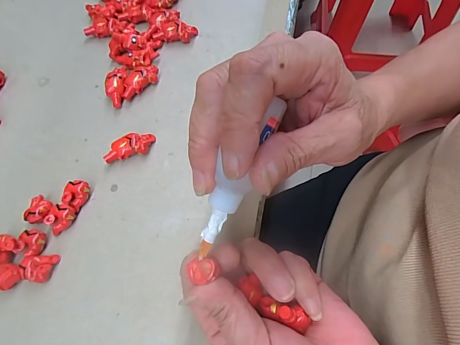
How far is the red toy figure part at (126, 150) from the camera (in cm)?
26.2
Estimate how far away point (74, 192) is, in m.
0.24
